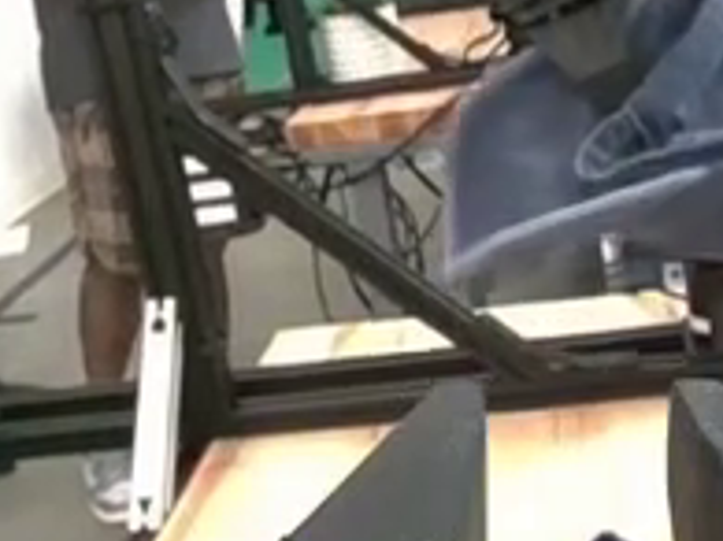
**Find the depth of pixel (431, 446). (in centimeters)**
approximately 9.0 cm

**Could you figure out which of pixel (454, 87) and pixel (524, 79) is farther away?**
pixel (454, 87)

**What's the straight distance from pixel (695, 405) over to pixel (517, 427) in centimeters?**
approximately 70.9 cm

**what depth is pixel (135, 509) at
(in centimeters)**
approximately 76.8 cm

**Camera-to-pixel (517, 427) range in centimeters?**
approximately 79.6 cm

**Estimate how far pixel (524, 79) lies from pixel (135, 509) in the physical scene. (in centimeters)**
approximately 37.6 cm

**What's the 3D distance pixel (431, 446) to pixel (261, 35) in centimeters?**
approximately 217.4 cm

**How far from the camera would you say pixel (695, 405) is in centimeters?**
approximately 9.7 cm

